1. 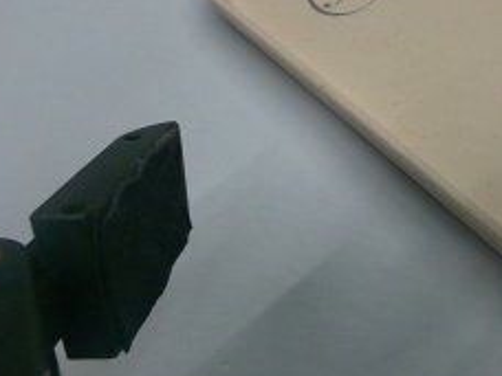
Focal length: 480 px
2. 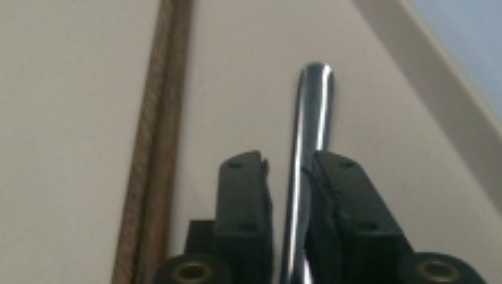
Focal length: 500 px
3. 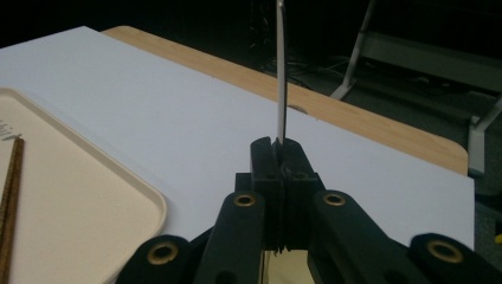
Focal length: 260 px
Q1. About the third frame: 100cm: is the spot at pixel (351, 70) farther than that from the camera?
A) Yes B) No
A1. A

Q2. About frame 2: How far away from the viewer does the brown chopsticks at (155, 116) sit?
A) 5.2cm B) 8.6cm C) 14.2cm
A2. C

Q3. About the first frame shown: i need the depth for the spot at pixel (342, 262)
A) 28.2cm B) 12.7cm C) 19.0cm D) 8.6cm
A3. B

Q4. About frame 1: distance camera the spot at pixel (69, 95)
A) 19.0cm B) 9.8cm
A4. A

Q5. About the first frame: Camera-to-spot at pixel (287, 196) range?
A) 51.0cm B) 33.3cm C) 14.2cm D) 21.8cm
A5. C

